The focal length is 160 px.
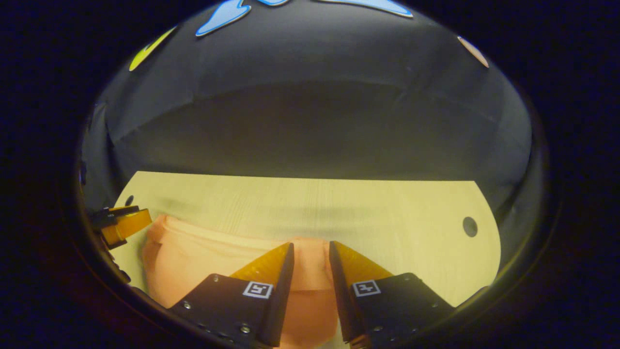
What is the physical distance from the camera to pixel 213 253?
20.8cm

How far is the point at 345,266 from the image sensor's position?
99 mm

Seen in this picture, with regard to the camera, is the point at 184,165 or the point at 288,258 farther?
the point at 184,165

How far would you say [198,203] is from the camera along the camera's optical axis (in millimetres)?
308

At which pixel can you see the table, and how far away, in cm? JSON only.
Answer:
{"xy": [338, 208], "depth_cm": 30.3}

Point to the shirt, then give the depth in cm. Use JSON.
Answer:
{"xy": [203, 257], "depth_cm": 19.7}

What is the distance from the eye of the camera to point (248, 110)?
23.4 centimetres

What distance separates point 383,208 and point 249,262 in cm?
28.0

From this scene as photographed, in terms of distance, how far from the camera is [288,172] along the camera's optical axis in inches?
13.57

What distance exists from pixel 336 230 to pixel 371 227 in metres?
0.066

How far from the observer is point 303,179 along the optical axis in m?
0.371

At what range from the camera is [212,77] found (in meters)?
0.179

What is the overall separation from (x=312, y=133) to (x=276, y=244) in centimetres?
22.9

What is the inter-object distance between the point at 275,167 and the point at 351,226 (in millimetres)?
210

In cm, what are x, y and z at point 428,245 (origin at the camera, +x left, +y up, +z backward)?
(-22.7, -14.6, -21.0)

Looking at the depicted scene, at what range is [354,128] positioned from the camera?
0.250 meters

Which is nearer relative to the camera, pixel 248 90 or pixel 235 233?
pixel 248 90

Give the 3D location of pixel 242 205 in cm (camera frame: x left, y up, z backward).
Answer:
(14.8, -6.6, -31.2)

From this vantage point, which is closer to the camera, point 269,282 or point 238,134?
point 269,282
